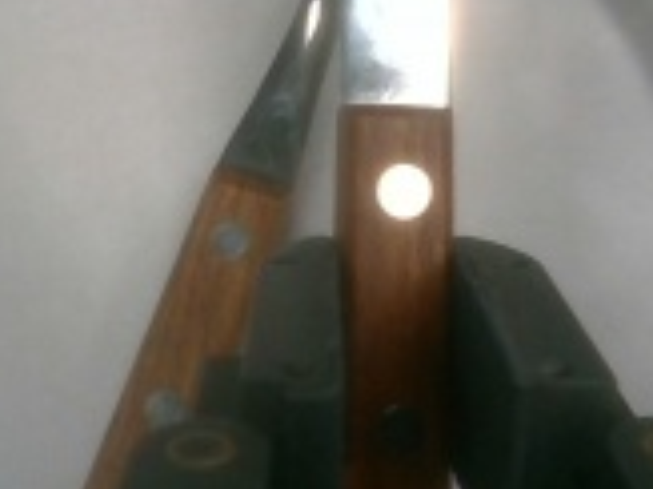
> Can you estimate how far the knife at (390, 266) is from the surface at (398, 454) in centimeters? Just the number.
1.8
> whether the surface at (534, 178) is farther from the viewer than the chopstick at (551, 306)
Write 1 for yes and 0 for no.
Not in this picture.
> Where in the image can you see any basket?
Can't see any basket.
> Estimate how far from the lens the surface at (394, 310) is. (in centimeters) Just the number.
8.4
